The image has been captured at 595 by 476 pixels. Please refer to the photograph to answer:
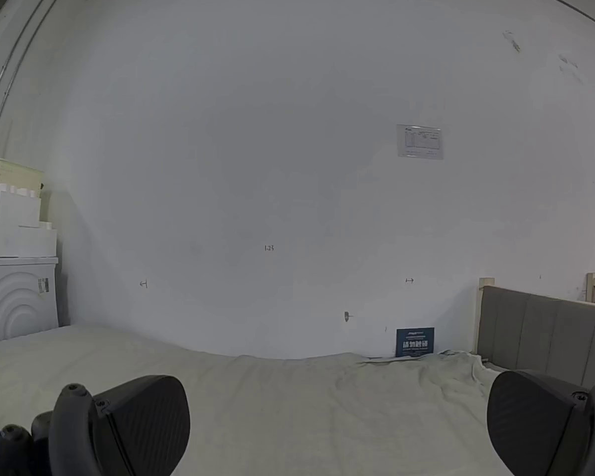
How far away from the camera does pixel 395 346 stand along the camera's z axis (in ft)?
3.709

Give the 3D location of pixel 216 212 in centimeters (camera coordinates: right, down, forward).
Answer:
(-37.1, -11.6, 125.5)

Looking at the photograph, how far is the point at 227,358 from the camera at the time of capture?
108.6 centimetres

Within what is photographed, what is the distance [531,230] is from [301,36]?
5.151ft

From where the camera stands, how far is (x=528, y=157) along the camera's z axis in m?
1.100

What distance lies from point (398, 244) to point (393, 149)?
431 millimetres

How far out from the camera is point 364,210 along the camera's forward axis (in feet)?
3.890

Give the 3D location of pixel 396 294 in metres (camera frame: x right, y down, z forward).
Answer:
(0.423, 0.247, 1.148)

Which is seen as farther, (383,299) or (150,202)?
(150,202)

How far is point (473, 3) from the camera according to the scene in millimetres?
1174

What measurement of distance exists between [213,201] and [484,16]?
1989 mm

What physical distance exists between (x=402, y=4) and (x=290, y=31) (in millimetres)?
701

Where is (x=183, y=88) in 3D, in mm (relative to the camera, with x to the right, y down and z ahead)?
(-636, -786, 1319)

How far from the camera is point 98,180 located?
1.353 m

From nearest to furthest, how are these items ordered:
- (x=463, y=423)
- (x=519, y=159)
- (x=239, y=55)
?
(x=463, y=423) < (x=519, y=159) < (x=239, y=55)

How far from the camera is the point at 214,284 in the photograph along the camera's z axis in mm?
1235

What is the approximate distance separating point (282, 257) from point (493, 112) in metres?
1.300

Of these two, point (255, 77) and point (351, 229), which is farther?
point (255, 77)

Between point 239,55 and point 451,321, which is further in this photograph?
point 239,55

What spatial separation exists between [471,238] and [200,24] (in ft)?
6.293

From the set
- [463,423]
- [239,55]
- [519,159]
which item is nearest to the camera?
[463,423]

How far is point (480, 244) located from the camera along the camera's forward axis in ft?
3.656

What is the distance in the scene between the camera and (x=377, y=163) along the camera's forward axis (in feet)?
3.907
